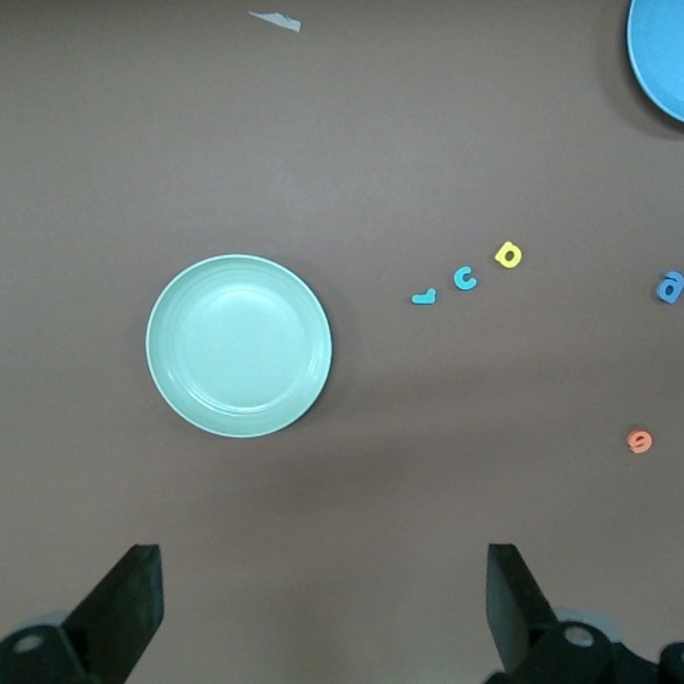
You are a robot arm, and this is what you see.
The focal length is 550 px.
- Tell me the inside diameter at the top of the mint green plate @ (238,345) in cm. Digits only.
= 18
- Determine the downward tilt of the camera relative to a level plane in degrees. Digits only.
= 83
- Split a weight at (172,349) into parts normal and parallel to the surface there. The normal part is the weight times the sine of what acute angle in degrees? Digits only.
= 69
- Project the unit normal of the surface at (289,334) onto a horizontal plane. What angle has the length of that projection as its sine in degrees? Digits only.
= 3
